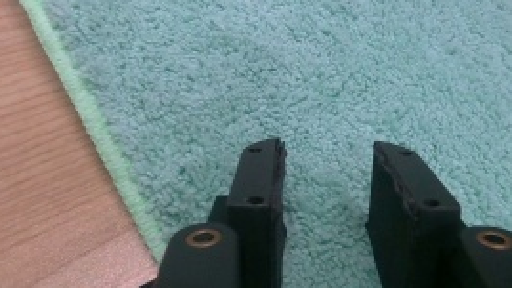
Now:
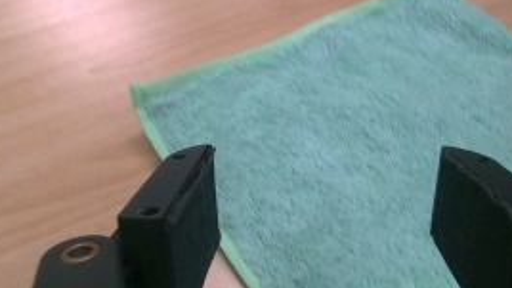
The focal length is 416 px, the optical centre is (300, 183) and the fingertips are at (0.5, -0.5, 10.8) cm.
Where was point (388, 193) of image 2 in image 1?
[347, 69]
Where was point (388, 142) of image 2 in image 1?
[358, 5]
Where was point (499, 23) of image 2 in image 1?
out of view
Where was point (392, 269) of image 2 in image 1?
[334, 170]
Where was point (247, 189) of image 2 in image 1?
[138, 43]
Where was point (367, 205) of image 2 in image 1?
[313, 80]
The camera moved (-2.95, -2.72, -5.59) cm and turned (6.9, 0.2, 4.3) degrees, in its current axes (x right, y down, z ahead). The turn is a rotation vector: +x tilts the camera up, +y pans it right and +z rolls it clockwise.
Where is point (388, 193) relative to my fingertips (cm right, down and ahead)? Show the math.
Match in image 1: (347, 69)
Lens distortion: small
Corrected for the turn = (347, 69) rotated by (-6.9, -0.2, -4.3) degrees = (338, 118)
Parallax in y = 118 - 193 = -75 px
Pixels from centre = 118 - 183 = -65 px
Depth = (focal length * move down - pixels from centre * move ahead) / parallax = (416 * (-2.72) - (-65) * (-5.59)) / (-75) = (-1131.52 - 363.35) / (-75) = -1494.87 / (-75) = 19.9 cm
Right of the camera = (x - centre x) * depth / focal length = (388 - 300) * 19.9 / 416 = 4.2 cm
Down from the camera = (y - centre y) * depth / focal length = (193 - 183) * 19.9 / 416 = 0.5 cm
Offset = (right, down, depth) - fingertips = (4.2, 0.5, 19.9) - (0.5, -0.5, 10.8) = (3.7, 1.0, 9.1) cm
Between the fingers? no
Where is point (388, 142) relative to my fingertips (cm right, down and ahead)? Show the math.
Match in image 1: (358, 5)
Lens distortion: small
Corrected for the turn = (358, 5) rotated by (-6.9, -0.2, -4.3) degrees = (343, 58)
Parallax in y = 58 - 142 = -84 px
Pixels from centre = 58 - 183 = -125 px
Depth = (focal length * move down - pixels from centre * move ahead) / parallax = (416 * (-2.72) - (-125) * (-5.59)) / (-84) = (-1131.52 - 698.75) / (-84) = -1830.27 / (-84) = 21.8 cm
Right of the camera = (x - centre x) * depth / focal length = (388 - 300) * 21.8 / 416 = 4.6 cm
Down from the camera = (y - centre y) * depth / focal length = (142 - 183) * 21.8 / 416 = -2.1 cm
Offset = (right, down, depth) - fingertips = (4.6, -2.1, 21.8) - (0.5, -0.5, 10.8) = (4.1, -1.6, 11.0) cm
Between the fingers? no
